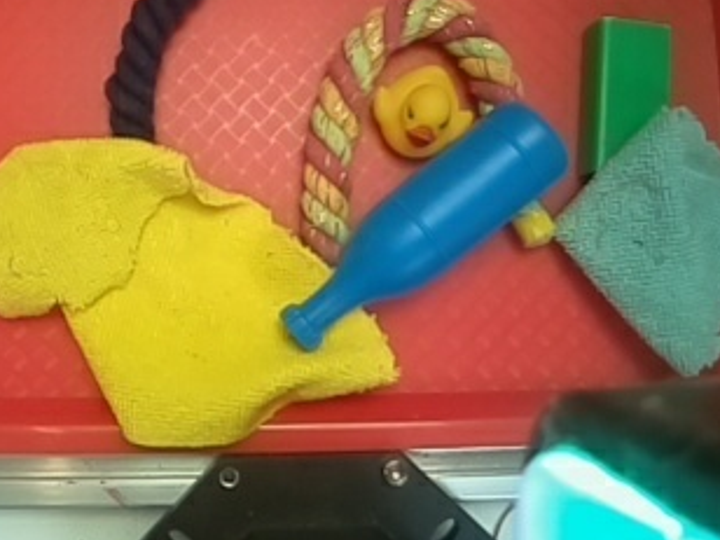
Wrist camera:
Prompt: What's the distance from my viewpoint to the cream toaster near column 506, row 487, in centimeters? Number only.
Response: not in this picture

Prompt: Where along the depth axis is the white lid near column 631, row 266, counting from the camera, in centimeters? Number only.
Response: not visible

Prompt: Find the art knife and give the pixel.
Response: no art knife in this image

Prompt: Can you tell how far the spot at column 421, row 375 is from the camera, in centimeters? Number only.
Response: 30.1

Prompt: what is distance of the green block to the camera
Report lengths in centimeters. Number only.
Response: 30.6

Prompt: How far away from the viewer does the spot at column 349, row 87 sit, in centimeters? Number only.
Response: 29.3

Prompt: Where in the image can you see the bottle?
Response: column 435, row 225

